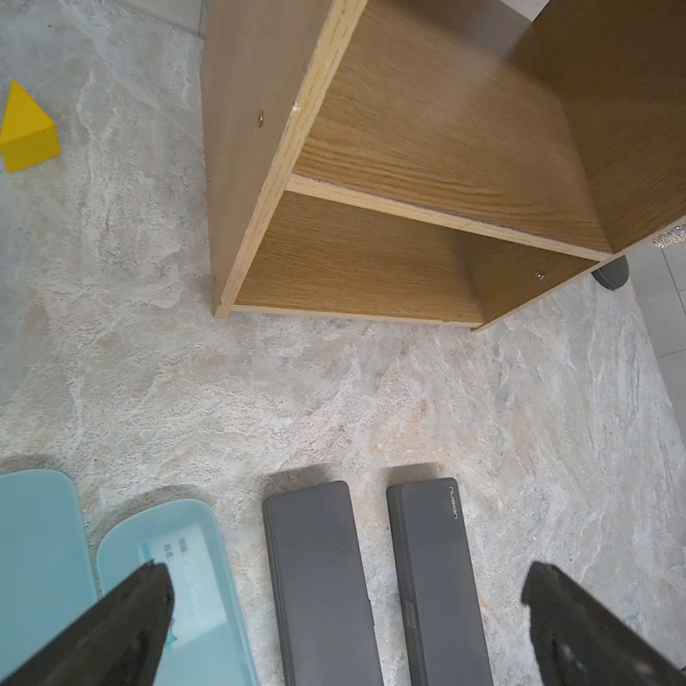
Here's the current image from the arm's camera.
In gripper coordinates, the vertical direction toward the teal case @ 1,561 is down.
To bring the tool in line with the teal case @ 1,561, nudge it left.
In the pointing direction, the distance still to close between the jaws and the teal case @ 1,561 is 8 centimeters.
